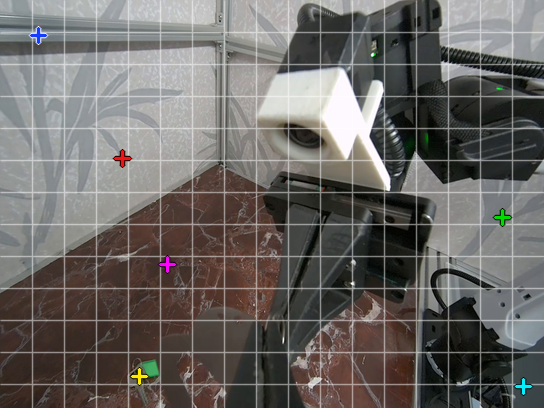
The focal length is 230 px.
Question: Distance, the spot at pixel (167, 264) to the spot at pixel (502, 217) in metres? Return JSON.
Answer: {"result_m": 0.793}

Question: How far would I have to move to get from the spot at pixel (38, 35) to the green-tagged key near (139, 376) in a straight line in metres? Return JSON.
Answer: {"result_m": 0.514}

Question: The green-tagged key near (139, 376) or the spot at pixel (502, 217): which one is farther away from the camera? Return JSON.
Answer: {"result": "spot at pixel (502, 217)"}

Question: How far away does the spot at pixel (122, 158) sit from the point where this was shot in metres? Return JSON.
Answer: {"result_m": 0.569}

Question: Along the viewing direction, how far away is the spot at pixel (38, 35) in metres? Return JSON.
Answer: {"result_m": 0.336}

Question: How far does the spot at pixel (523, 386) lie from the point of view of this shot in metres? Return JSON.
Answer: {"result_m": 0.437}

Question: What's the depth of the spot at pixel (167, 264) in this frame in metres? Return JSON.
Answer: {"result_m": 0.510}

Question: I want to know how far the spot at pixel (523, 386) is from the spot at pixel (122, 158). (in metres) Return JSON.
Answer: {"result_m": 0.951}

